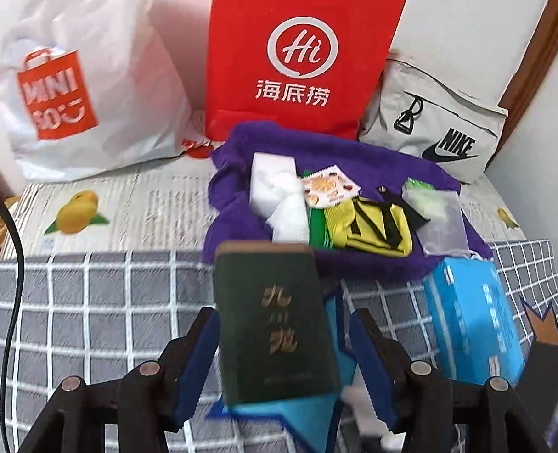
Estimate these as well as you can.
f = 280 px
the orange-print sachet seen at (329,192) distance to camera (centimetres):
32.4
the white sponge seen at (275,179) distance to camera (centimetres):
30.6
the grey Nike bag seen at (441,129) distance to camera (centimetres):
39.2
the yellow pouch seen at (362,225) distance to camera (centimetres):
30.8
the white plastic bag seen at (74,60) distance to camera (centimetres):
16.8
the red paper bag seen at (299,46) distance to camera (centimetres):
29.0
the spot at (436,316) observed depth (centimetres):
27.0
3D distance between the yellow pouch seen at (362,225) and the white sponge seen at (275,179) (centimetres):
10.9
